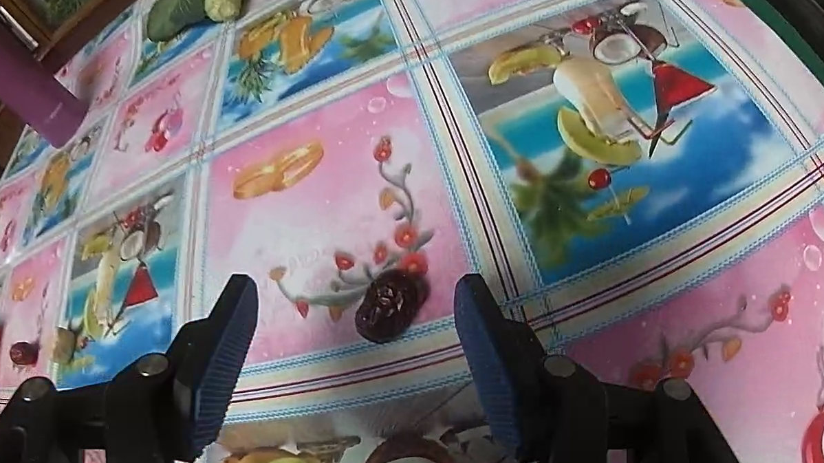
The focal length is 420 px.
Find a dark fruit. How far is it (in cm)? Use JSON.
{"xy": [394, 296], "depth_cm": 13.6}
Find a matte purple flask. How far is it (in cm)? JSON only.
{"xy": [47, 95], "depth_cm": 37.7}
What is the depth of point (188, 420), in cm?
6.6
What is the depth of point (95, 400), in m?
0.067
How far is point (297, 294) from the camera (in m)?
0.172
